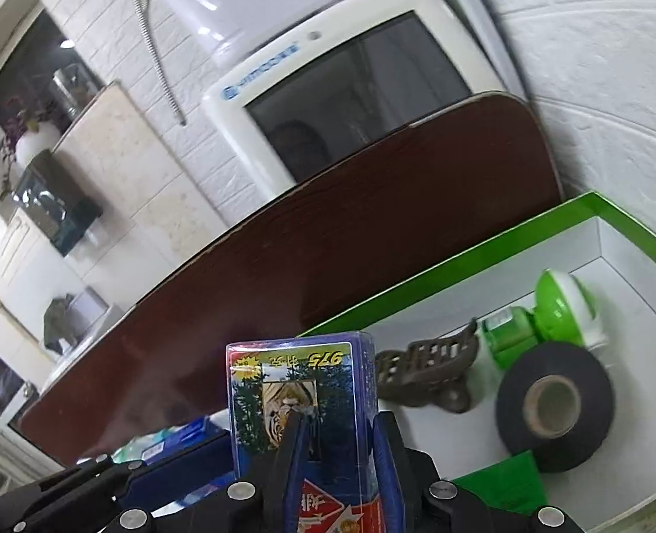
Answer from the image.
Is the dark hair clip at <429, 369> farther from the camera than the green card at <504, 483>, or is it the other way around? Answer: dark hair clip
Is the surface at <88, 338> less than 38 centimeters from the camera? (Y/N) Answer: N
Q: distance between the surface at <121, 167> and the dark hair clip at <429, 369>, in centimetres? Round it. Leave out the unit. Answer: 83
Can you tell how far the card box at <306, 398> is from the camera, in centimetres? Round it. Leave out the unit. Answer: 12
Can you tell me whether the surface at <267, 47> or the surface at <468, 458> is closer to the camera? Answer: surface at <468, 458>
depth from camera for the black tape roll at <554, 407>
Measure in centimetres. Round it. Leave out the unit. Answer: 16
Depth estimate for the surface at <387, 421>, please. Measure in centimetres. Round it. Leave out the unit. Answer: 11
